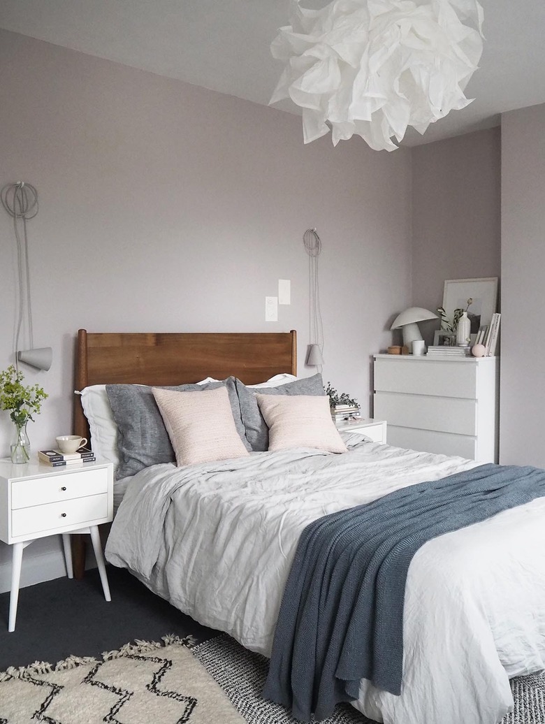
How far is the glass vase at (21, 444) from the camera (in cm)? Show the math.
Opposite edges: (19, 425), (19, 464)
Physical size ≈ 18.7 cm
Size in pixels = 464 − 425 = 39 px
Focal length ≈ 630 px
Distance = focal length × physical size / size in pixels = 630 × 18.7 / 39 = 302.1 cm
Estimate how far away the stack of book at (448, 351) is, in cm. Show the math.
Opposite edges: (426, 351), (470, 351)
Physical size ≈ 31.6 cm
Size in pixels = 470 − 426 = 44 px
Distance = focal length × physical size / size in pixels = 630 × 31.6 / 44 = 452.5 cm
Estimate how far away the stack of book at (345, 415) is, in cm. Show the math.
Opposite edges: (331, 415), (360, 415)
Physical size ≈ 20.2 cm
Size in pixels = 360 − 331 = 29 px
Distance = focal length × physical size / size in pixels = 630 × 20.2 / 29 = 438.8 cm
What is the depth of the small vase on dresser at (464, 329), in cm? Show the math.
Opposite edges: (464, 312), (462, 346)
Physical size ≈ 25.6 cm
Size in pixels = √((464 − 462)² + (346 − 312)²) = 34 px
Distance = focal length × physical size / size in pixels = 630 × 25.6 / 34 = 474.4 cm
